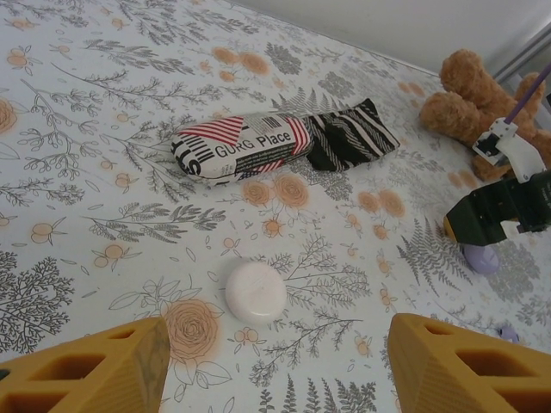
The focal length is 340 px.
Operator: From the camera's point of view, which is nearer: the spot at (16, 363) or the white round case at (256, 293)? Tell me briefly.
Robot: The spot at (16, 363), it seems.
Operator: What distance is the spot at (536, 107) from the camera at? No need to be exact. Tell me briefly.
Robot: It's 588 millimetres away.
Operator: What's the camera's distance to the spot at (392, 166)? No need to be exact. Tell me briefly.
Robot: It's about 466 millimetres away.
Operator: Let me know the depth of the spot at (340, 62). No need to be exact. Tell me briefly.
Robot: About 553 millimetres.
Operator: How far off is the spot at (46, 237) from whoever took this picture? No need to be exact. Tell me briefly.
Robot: 228 millimetres.
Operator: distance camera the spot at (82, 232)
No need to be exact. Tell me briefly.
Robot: 240 millimetres or so.
